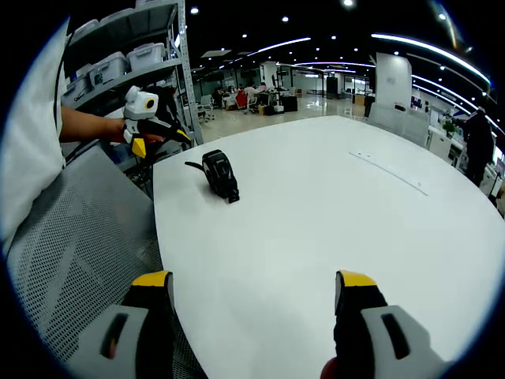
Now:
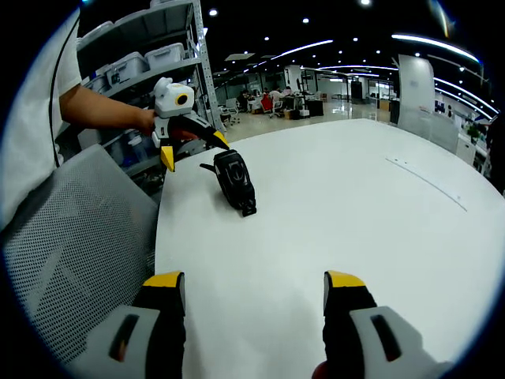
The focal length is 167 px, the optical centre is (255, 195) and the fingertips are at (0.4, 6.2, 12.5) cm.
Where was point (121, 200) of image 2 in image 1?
[120, 198]
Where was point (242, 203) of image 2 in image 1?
[228, 192]
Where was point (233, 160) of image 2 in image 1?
[219, 158]
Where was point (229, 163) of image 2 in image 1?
[216, 161]
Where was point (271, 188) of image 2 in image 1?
[252, 181]
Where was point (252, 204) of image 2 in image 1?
[235, 193]
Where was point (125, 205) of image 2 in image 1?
[127, 201]
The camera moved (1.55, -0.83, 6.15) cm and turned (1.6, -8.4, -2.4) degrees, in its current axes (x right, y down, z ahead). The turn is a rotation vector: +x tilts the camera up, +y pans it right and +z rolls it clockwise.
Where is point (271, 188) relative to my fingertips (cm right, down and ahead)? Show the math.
Match in image 1: (252, 181)
Lens distortion: small
Without the rotation = (252, 181) rotated by (-1.6, 8.4, 2.4) degrees = (277, 186)
Shift in x = 277 - 271 = 6 px, too small to triangulate
Depth by eye ≈ 31.0 cm
Right of the camera = (x - centre x) × depth / focal length = (271 - 255) × 31.0 / 167 = 3.0 cm
Down from the camera = (y - centre y) × depth / focal length = (188 - 195) × 31.0 / 167 = -1.3 cm
From the fingertips = (right, down, depth) - fingertips = (3.0, -1.3, 31.0) - (0.4, 6.2, 12.5) = (2.6, -7.5, 18.5) cm
Between the fingers? no
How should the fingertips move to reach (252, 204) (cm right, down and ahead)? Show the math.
Match in image 1: (235, 193)
Lens distortion: small
Without the rotation = (235, 193) rotated by (-1.6, 8.4, 2.4) degrees = (260, 197)
Shift in x = 260 - 252 = 8 px, too small to triangulate
Depth by eye ≈ 25.6 cm
Right of the camera = (x - centre x) × depth / focal length = (252 - 255) × 25.6 / 167 = -0.5 cm
Down from the camera = (y - centre y) × depth / focal length = (204 - 195) × 25.6 / 167 = 1.4 cm
From the fingertips = (right, down, depth) - fingertips = (-0.5, 1.4, 25.6) - (0.4, 6.2, 12.5) = (-0.9, -4.8, 13.1) cm
Between the fingers? no
